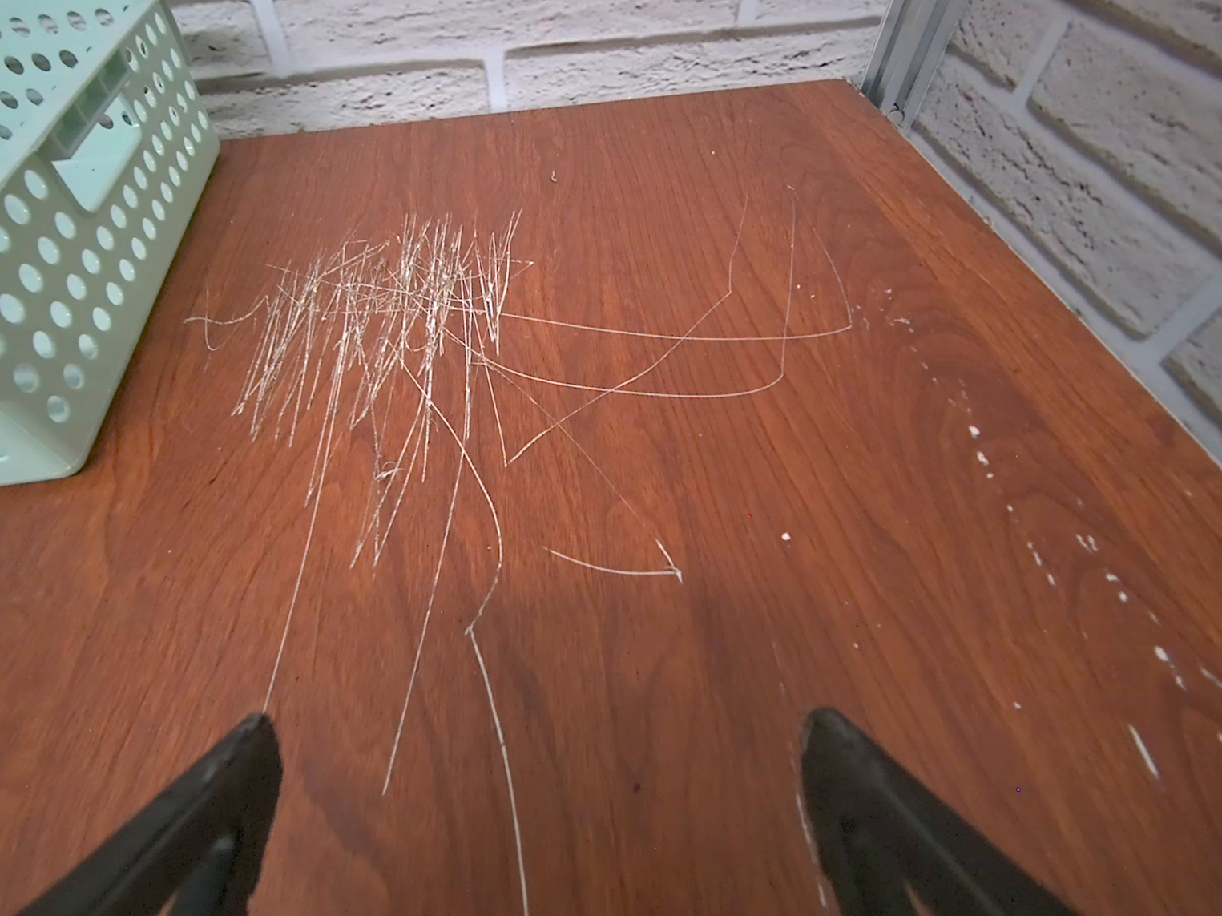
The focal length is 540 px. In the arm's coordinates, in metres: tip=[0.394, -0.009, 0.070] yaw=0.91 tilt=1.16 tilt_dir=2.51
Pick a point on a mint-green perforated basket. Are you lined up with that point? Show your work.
Mint-green perforated basket: pixel (12, 297)
Spot straight below the gripper: (568, 803)
Offset right in the image ~ -0.184 m
Offset up in the image ~ 0.126 m
Image right, in the arm's axes = (cos(yaw), sin(yaw)) = (cos(0.91), sin(0.91)) = (0.614, 0.790)
Image up, in the arm's axes = (-sin(yaw), cos(yaw)) = (-0.790, 0.614)
Move = offset right * image right + offset up * image up = -0.184 * (0.614, 0.790) + 0.126 * (-0.790, 0.614) = (-0.213, -0.068) m
New position = tip + move = (0.394, -0.009) + (-0.213, -0.068) = (0.181, -0.077) m
Length of the move = sqrt((-0.213)**2 + (-0.068)**2) = 0.224 m
Lined up (within 0.02 m)? 0.224 >= 0.02, so no
